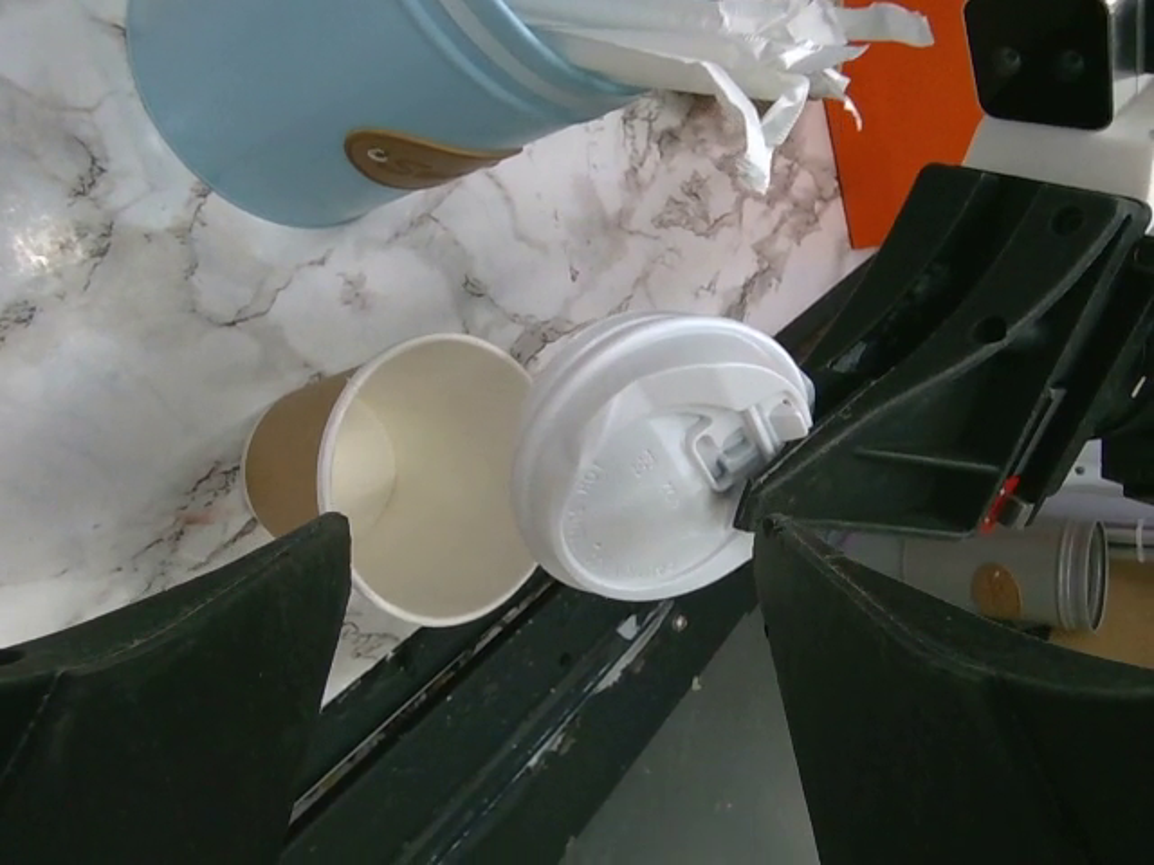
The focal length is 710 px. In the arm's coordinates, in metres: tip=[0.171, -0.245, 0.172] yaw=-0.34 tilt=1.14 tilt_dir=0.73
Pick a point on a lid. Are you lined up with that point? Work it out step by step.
Lid: at (659, 409)
Going straight down, the gripper lands at: (261, 508)
Offset right in the image ≈ 0.032 m
Offset up in the image ≈ 0.027 m
Image right, in the arm's axes = (cos(yaw), sin(yaw)) = (cos(-0.34), sin(-0.34)) = (0.943, -0.333)
Image up, in the arm's axes = (-sin(yaw), cos(yaw)) = (0.333, 0.943)
Move = offset right × image right + offset up × image up = 0.032 × (0.943, -0.333) + 0.027 × (0.333, 0.943) = (0.039, 0.015) m
Goal = tip + move = (0.171, -0.245) + (0.039, 0.015) = (0.210, -0.230) m
Length of the move = √(0.039² + 0.015²) = 0.042 m
Lined up (within 0.02 m)? 0.042 ≥ 0.02, so no
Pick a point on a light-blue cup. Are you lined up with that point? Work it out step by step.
Light-blue cup: at (314, 109)
Going straight down, the gripper lands at: (261, 508)
Offset right in the image ≈ -0.018 m, after correcting for the viewing angle (in raw pixels, the point is right of the landing spot)
Offset up in the image ≈ 0.113 m
Image right, in the arm's axes = (cos(yaw), sin(yaw)) = (cos(-0.34), sin(-0.34)) = (0.943, -0.333)
Image up, in the arm's axes = (-sin(yaw), cos(yaw)) = (0.333, 0.943)
Move = offset right × image right + offset up × image up = -0.018 × (0.943, -0.333) + 0.113 × (0.333, 0.943) = (0.021, 0.113) m
Goal = tip + move = (0.171, -0.245) + (0.021, 0.113) = (0.192, -0.132) m
Length of the move = √(0.021² + 0.113²) = 0.115 m
Lined up (within 0.02 m)? 0.115 ≥ 0.02, so no
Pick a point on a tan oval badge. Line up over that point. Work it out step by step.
Tan oval badge: at (399, 161)
Going straight down, the gripper lands at: (261, 508)
Offset right in the image ≈ 0.004 m
Offset up in the image ≈ 0.103 m
Image right, in the arm's axes = (cos(yaw), sin(yaw)) = (cos(-0.34), sin(-0.34)) = (0.943, -0.333)
Image up, in the arm's axes = (-sin(yaw), cos(yaw)) = (0.333, 0.943)
Move = offset right × image right + offset up × image up = 0.004 × (0.943, -0.333) + 0.103 × (0.333, 0.943) = (0.038, 0.096) m
Goal = tip + move = (0.171, -0.245) + (0.038, 0.096) = (0.209, -0.149) m
Length of the move = √(0.038² + 0.096²) = 0.103 m
Already lined up (within 0.02 m)? 0.103 ≥ 0.02, so no
